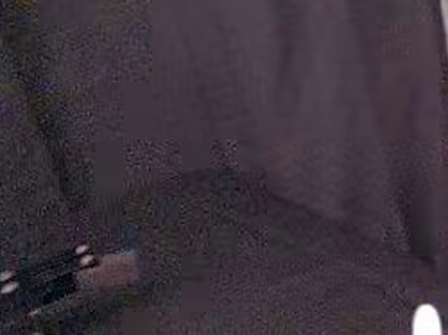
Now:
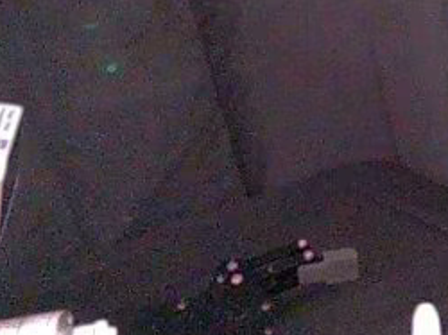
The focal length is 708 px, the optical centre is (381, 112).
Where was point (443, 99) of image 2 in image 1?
[268, 104]
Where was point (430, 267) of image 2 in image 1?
[240, 267]
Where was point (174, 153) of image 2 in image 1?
out of view
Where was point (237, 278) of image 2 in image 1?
[9, 287]
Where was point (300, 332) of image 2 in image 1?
out of view
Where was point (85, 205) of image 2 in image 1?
out of view
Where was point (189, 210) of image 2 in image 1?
[3, 226]
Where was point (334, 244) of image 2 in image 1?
[149, 251]
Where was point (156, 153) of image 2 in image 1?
out of view
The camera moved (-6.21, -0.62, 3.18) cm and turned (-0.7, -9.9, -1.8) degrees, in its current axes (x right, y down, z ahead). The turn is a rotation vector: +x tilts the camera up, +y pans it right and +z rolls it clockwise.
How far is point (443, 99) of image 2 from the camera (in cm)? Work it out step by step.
Same point in image 1: (268, 104)
Lens distortion: small
With the camera's turn undone = (268, 104) rotated by (0.7, 9.9, 1.8) degrees = (392, 94)
Shift in x = 392 - 443 = -51 px
Pixels from centre = 392 - 381 = 11 px
Depth = (focal length * move right - pixels from centre * move ahead) / shift = (708 * (-6.21) - 11 * 3.18) / (-51) = (-4396.68 - 34.98) / (-51) = -4431.66 / (-51) = 86.9 cm
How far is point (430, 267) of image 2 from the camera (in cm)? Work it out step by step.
Same point in image 1: (240, 267)
Lens distortion: small
With the camera's turn undone = (240, 267) rotated by (0.7, 9.9, 1.8) degrees = (360, 253)
Shift in x = 360 - 430 = -70 px
Pixels from centre = 360 - 381 = -21 px
Depth = (focal length * move right - pixels from centre * move ahead) / shift = (708 * (-6.21) - (-21) * 3.18) / (-70) = (-4396.68 - (-66.78)) / (-70) = -4329.9 / (-70) = 61.9 cm
